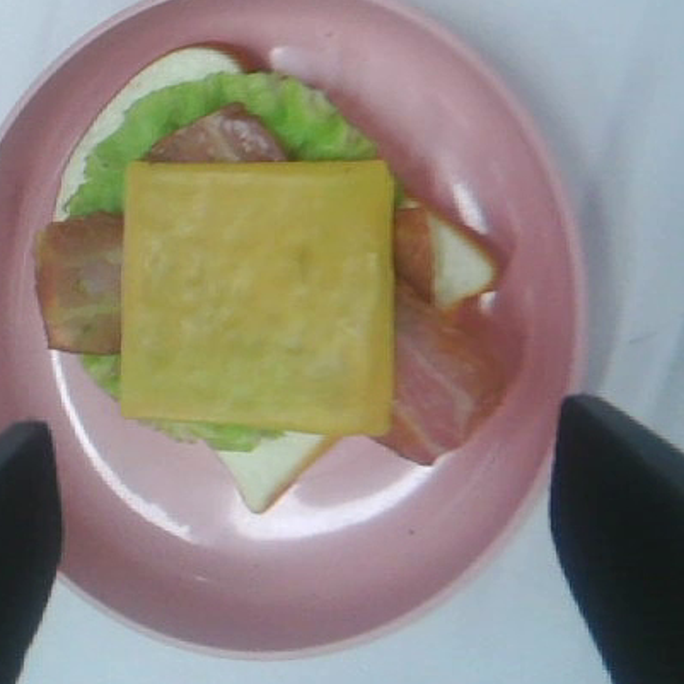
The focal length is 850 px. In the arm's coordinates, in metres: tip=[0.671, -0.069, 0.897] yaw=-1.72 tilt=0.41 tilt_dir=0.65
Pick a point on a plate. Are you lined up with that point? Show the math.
Plate: pixel (377, 534)
Going straight down, the gripper lands at: (411, 322)
Gap right in the picture ≈ -0.012 m
Gap up in the picture ≈ -0.073 m
Picture right, in the arm's axes = (cos(yaw), sin(yaw)) = (cos(-1.72), sin(-1.72)) = (-0.149, -0.989)
Picture up, in the arm's axes = (-sin(yaw), cos(yaw)) = (0.989, -0.149)
Move = gap right · picture right + gap up · picture up = -0.012 · (-0.149, -0.989) + (-0.073) · (0.989, -0.149) = (-0.070, 0.023) m
Goal = tip + move = (0.671, -0.069) + (-0.070, 0.023) = (0.601, -0.046) m
Distance to move = √((-0.070)² + 0.023²) = 0.074 m
Lined up (within 0.02 m)? 0.074 ≥ 0.02, so no
